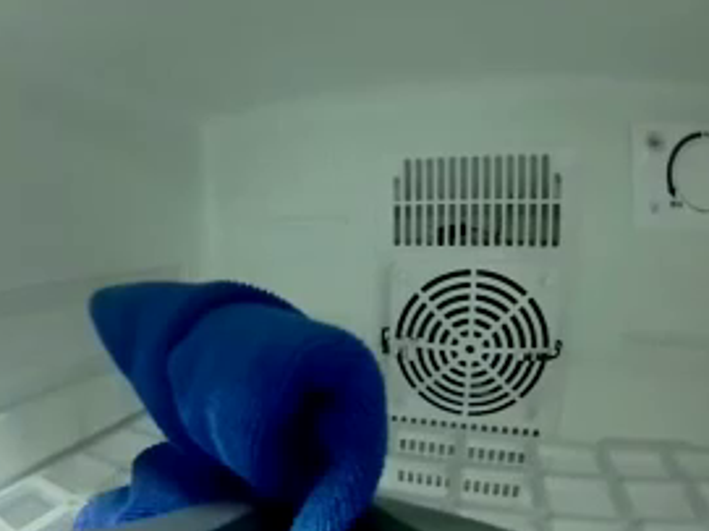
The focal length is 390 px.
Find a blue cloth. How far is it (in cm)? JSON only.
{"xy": [317, 422], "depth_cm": 8.2}
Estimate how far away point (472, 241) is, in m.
0.199
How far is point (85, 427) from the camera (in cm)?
18.1
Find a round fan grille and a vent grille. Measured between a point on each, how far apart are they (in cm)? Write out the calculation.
Round fan grille: at (474, 343), depth ≈ 19.5 cm
Vent grille: at (451, 200), depth ≈ 20.0 cm
Offset across the image ≈ 7.6 cm
Depth offset = 20.0 − 19.5 = 0.5 cm
Total distance = √(offset across the image² + depth offset²) = √(7.6² + 0.5²) = 7.6 cm
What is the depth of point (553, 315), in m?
0.185
